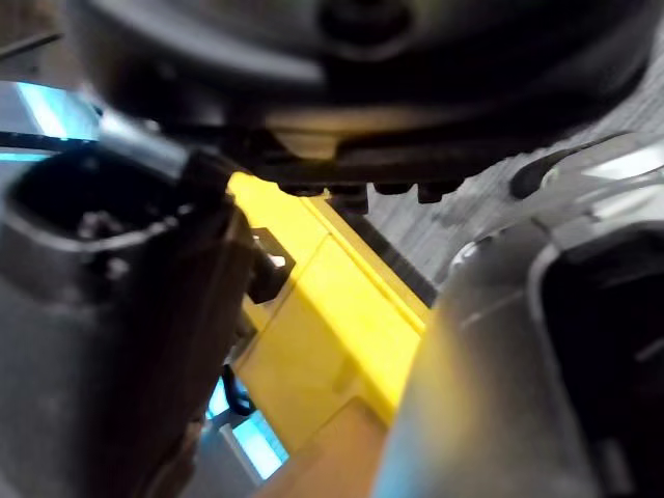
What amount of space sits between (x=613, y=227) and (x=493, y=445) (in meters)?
0.098

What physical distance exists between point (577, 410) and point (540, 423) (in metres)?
0.010

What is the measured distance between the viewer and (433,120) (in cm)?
5.3

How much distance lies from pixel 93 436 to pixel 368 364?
0.541m

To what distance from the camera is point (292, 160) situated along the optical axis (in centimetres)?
6.1

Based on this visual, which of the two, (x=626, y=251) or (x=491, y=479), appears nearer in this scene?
(x=491, y=479)

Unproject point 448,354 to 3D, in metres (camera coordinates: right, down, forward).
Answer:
(0.039, 0.035, 0.112)

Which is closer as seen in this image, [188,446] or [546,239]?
[188,446]

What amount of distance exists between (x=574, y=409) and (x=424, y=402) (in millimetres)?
43

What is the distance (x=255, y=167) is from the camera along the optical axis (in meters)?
0.060

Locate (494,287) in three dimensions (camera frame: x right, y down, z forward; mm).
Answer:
(60, 13, 121)

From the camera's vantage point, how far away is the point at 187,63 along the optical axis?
0.045 metres

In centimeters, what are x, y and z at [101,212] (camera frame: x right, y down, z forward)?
(-3.4, -0.6, 4.5)

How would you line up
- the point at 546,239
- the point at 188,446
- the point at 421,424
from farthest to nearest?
the point at 546,239, the point at 421,424, the point at 188,446

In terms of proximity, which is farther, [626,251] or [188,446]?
[626,251]

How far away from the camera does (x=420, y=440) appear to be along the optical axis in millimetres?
98

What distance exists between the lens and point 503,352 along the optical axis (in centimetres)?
9.9

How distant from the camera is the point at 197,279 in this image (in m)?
0.053

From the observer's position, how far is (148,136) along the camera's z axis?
51mm

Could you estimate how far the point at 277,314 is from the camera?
2.170 feet

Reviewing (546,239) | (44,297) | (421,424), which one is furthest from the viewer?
(546,239)

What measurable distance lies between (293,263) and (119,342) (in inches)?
22.52
